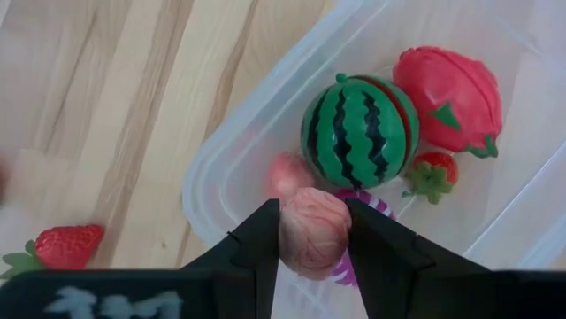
Question: Would the small strawberry at (431, 175) survive a crop that discards the right half of the image? Return JSON.
Answer: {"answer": "no"}

Question: If the camera pans right, does the small strawberry at (431, 175) leave the frame later or earlier than whatever is at the centre right now? Return JSON.
Answer: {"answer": "later"}

